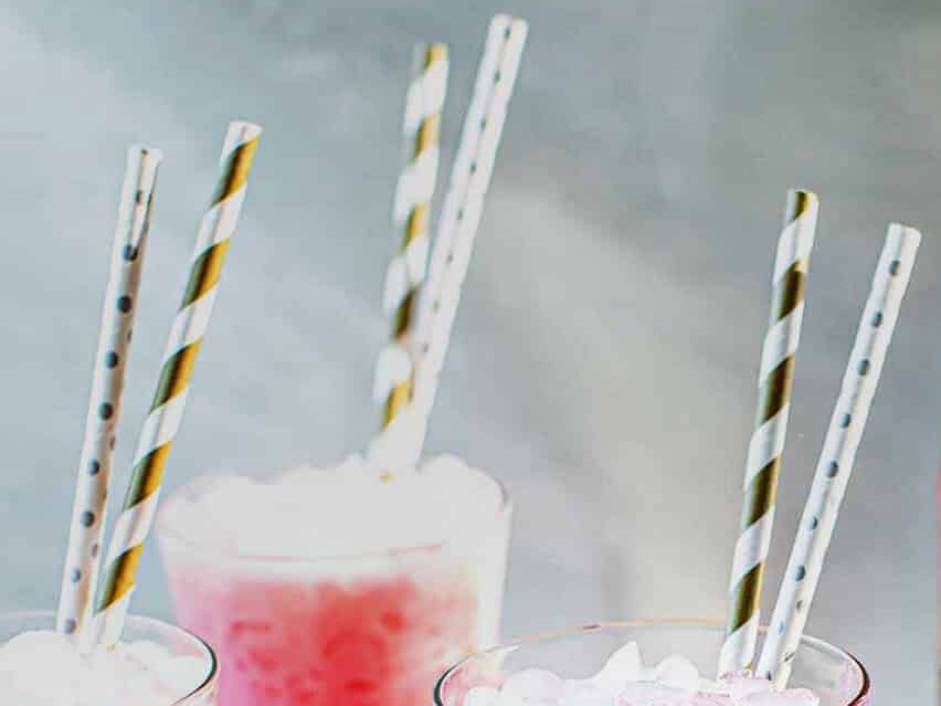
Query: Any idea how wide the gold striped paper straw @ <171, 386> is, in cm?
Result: 0.6 centimeters.
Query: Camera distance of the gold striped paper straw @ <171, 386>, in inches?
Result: 29.7 inches.
